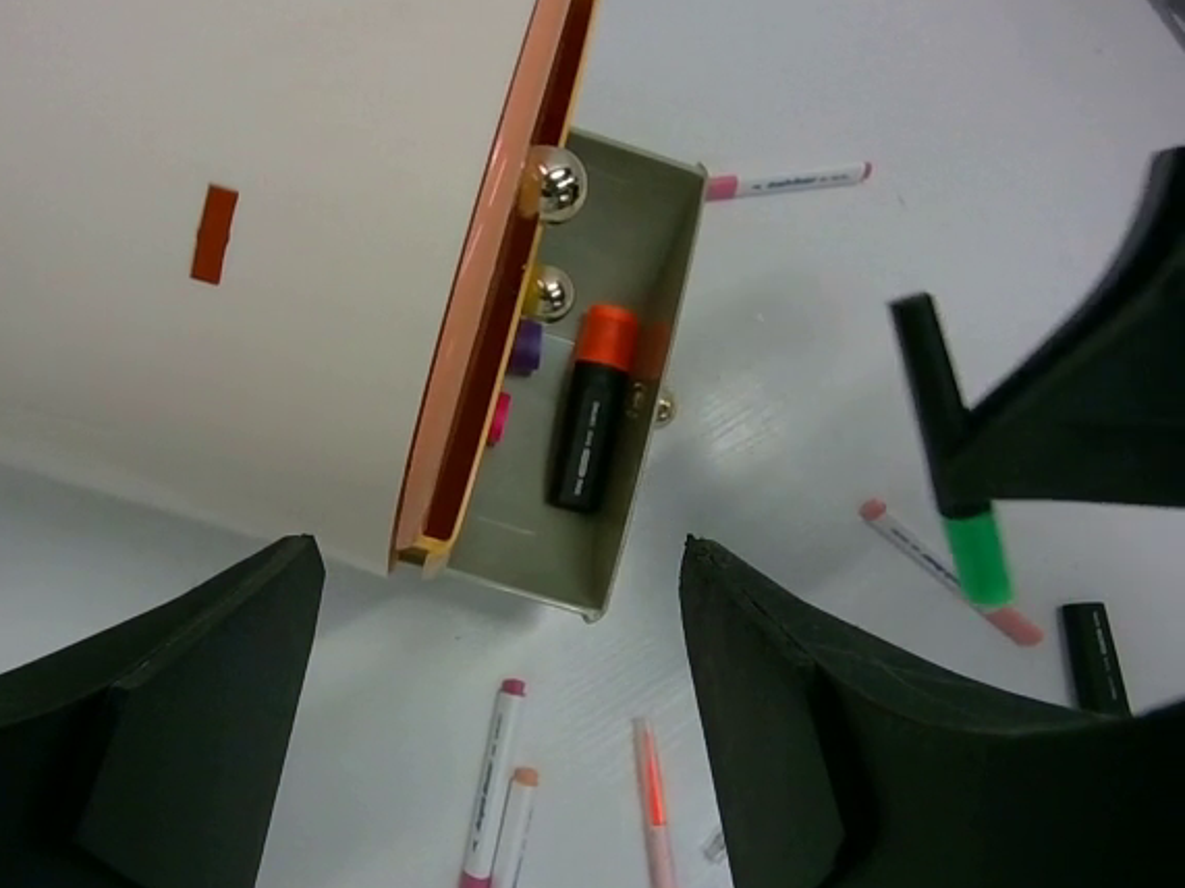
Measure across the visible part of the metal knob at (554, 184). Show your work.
True size ~ 2.2 cm
Edges: (547, 223), (562, 147)
Size in pixels = sqrt((562 - 547)**2 + (223 - 147)**2) = 77 px
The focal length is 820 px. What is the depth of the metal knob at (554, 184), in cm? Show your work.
Distance from the camera = focal length * true size / size in pixels = 820 * 2.2 / 77 = 23.4 cm
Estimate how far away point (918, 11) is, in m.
0.542
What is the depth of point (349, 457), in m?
0.211
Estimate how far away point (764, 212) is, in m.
0.491
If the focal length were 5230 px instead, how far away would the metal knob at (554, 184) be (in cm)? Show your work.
Distance from the camera = focal length * true size / size in pixels = 5230 * 2.2 / 77 = 149.4 cm
